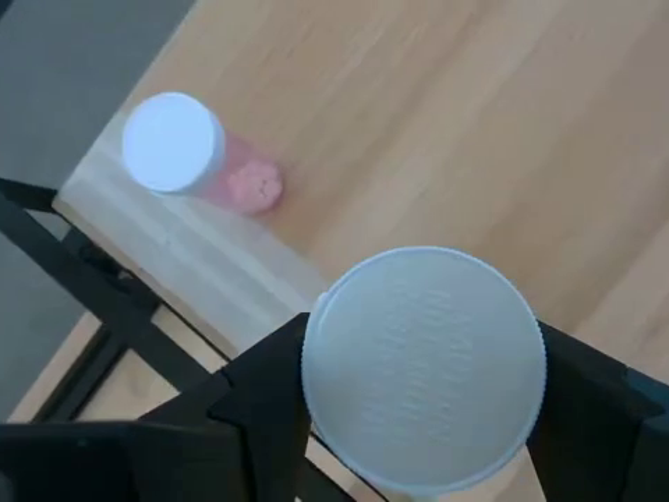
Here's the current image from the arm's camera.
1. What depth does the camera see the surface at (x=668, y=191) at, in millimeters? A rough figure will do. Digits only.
146
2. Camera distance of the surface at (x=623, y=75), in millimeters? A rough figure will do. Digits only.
151
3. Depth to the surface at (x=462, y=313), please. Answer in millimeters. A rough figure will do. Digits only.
80
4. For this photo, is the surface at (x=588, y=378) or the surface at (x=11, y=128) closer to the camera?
surface at (x=588, y=378)
